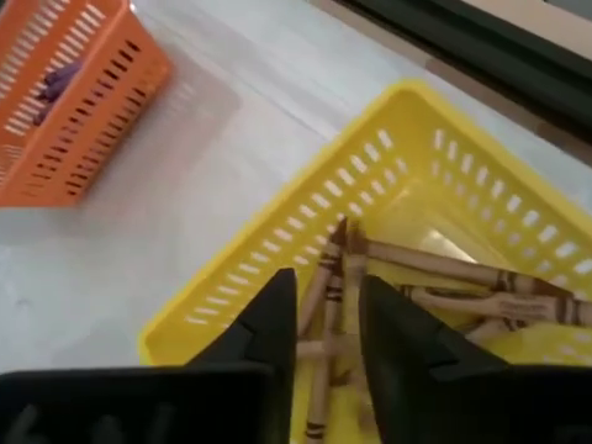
Input: What is the distance between the camera and the spot at pixel <397, 275>? Roughly is fine. Answer in a sentence.
Output: The spot at pixel <397, 275> has a depth from the camera of 19 centimetres.
Input: How far into the scene is the spot at pixel <570, 153>, counting from the camera? Roughly is fine. Answer in a sentence.
Output: The depth of the spot at pixel <570, 153> is 17 centimetres.
Input: the spot at pixel <130, 147> vs the spot at pixel <250, 185>, which is further away
Answer in a sentence.
Output: Looking at the spot at pixel <130, 147> and the spot at pixel <250, 185>, the one further back is the spot at pixel <130, 147>.
Input: How far is the spot at pixel <333, 211> from where the picture was taken? Roughly is fine. Answer in a sentence.
Output: The camera sees the spot at pixel <333, 211> at a depth of 18 centimetres.
Input: What depth would a depth sensor at the camera report for the spot at pixel <151, 88>? Roughly is fine. Answer in a sentence.
Output: The spot at pixel <151, 88> lies at roughly 30 centimetres from the camera.
Input: Can you measure the spot at pixel <225, 231> to the spot at pixel <570, 153>? Roughly is fine. Answer in a sentence.
Output: The Euclidean distance from the spot at pixel <225, 231> to the spot at pixel <570, 153> measures 19 centimetres.
